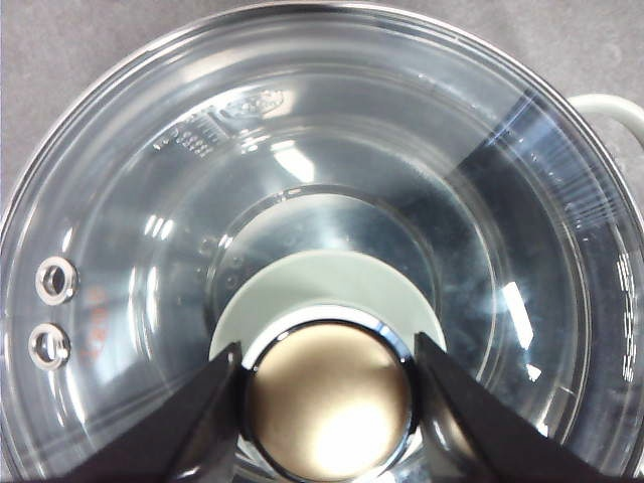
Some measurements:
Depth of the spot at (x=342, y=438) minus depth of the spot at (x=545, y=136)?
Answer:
-6.0 cm
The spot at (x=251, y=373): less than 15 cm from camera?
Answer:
yes
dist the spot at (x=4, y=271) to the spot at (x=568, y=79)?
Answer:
32.3 cm
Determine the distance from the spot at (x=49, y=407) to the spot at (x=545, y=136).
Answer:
21.5 cm
